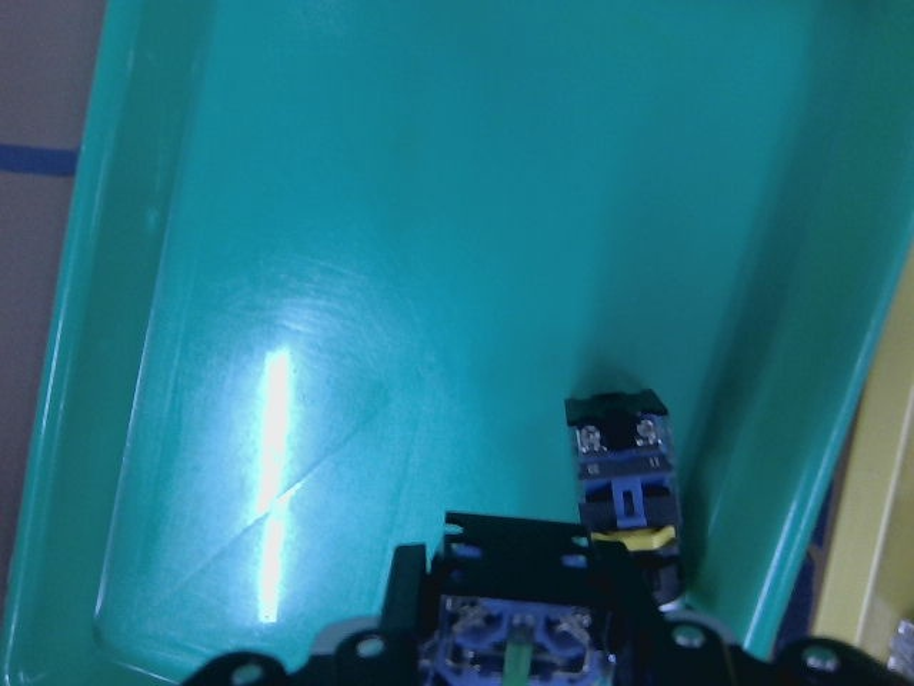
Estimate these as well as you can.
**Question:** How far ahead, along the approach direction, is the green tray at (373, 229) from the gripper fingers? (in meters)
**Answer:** The axial distance from the jaws to the green tray at (373, 229) is 0.080 meters.

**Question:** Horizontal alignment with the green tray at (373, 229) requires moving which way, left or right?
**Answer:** Relative to my fingers, the green tray at (373, 229) is on my left.

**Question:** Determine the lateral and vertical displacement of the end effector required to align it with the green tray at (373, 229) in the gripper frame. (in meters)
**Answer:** Aligning the claw with the green tray at (373, 229) in the gripper's own frame takes 0.042 meters to the left and 0.089 meters up.

